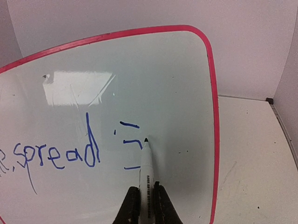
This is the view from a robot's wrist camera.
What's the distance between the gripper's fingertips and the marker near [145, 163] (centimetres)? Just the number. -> 2.3
